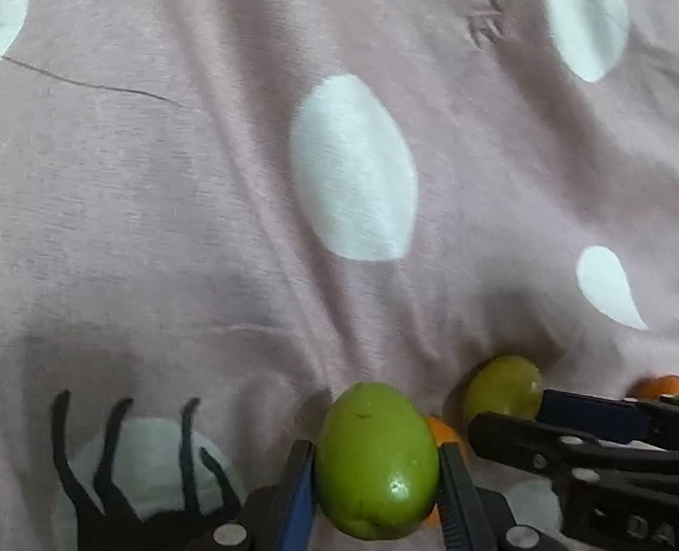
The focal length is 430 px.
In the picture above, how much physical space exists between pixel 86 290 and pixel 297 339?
69 mm

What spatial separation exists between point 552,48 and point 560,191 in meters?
0.087

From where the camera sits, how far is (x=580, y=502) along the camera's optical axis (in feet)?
0.305

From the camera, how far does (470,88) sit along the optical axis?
0.192 metres

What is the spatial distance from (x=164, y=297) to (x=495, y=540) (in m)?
0.111

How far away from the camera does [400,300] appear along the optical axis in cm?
16.8

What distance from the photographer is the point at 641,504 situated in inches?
3.13

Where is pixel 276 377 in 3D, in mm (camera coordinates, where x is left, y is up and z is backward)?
(21, -33, -136)

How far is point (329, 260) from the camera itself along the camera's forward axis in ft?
0.515

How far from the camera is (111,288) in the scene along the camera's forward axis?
11.6cm

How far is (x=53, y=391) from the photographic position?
0.331 feet

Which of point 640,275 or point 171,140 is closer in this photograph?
point 171,140

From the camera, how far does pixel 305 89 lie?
0.147m

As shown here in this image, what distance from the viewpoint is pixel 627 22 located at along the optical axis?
0.167 metres

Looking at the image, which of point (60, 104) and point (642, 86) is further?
point (642, 86)

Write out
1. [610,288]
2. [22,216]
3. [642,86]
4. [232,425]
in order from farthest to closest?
1. [610,288]
2. [642,86]
3. [232,425]
4. [22,216]

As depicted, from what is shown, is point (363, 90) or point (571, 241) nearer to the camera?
point (363, 90)

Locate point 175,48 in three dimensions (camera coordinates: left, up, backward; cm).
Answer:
(6.0, 8.4, -13.3)

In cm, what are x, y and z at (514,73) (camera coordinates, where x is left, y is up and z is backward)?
(-8.3, 10.5, -18.7)

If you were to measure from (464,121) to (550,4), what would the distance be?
7.9cm

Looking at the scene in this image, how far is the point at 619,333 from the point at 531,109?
0.436 feet

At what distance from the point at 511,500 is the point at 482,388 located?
52mm

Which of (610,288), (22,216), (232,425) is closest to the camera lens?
(22,216)
